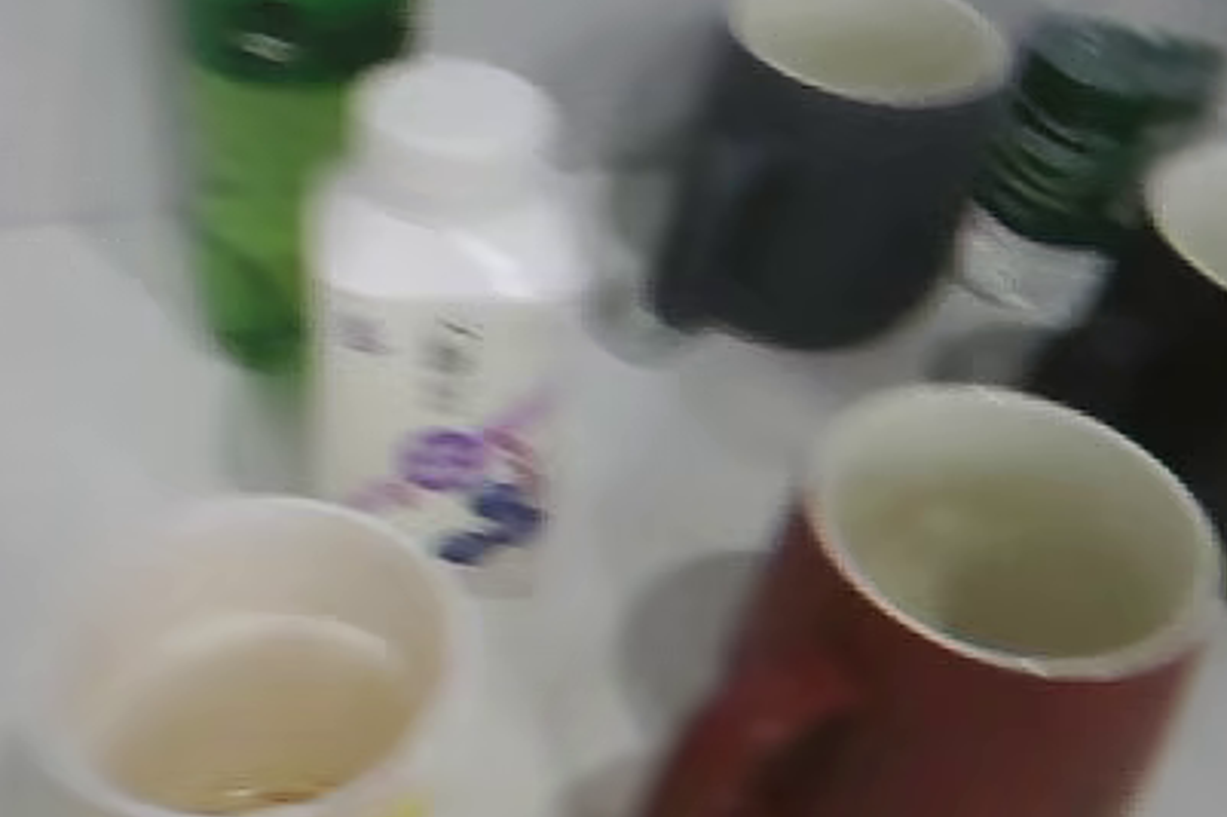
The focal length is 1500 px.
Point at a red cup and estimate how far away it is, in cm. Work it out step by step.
Pixel: (968, 668)
Opposite edges: (754, 596), (1144, 782)
Size in pixels = sqrt((1144 - 754)**2 + (782 - 596)**2) = 432 px
True size ~ 8.0 cm
Distance = focal length * true size / size in pixels = 1500 * 8.0 / 432 = 27.8 cm
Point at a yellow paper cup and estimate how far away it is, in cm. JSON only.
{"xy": [252, 742], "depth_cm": 28.5}
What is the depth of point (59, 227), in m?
0.46
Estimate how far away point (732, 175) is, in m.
0.40
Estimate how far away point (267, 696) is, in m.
0.28
